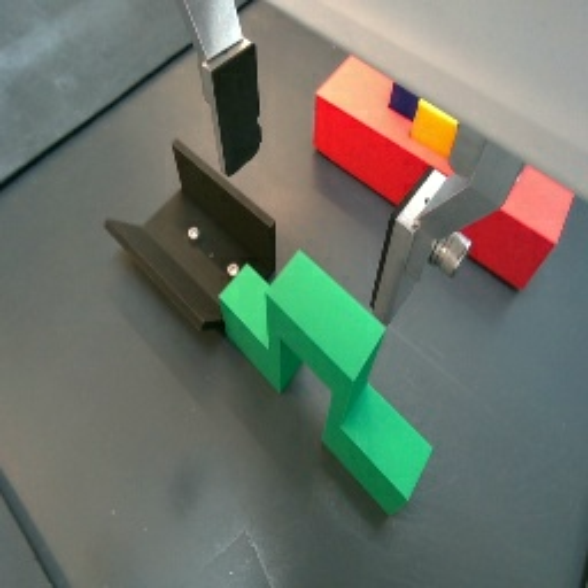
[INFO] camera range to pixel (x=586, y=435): 27 centimeters
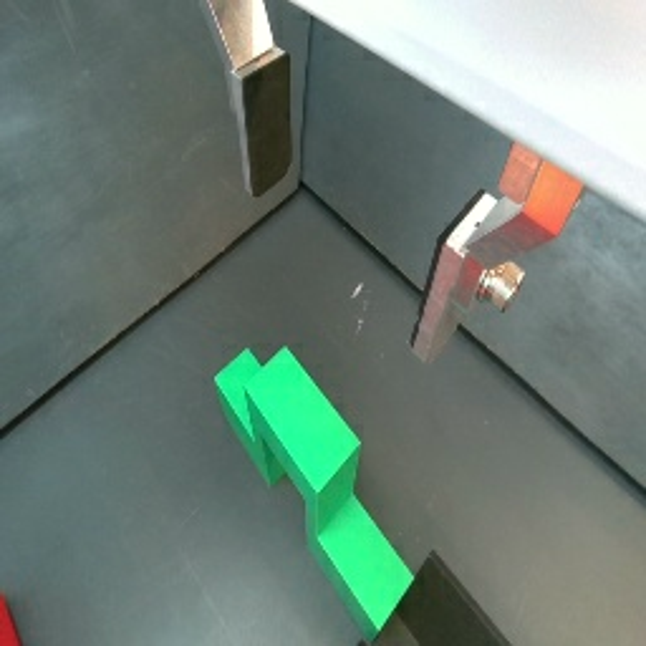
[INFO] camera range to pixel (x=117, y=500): 29 centimeters
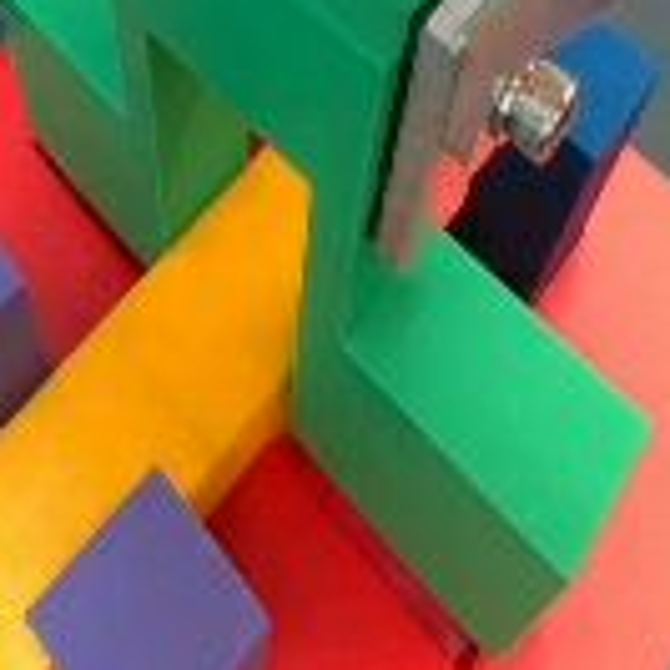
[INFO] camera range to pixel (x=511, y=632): 17 centimeters
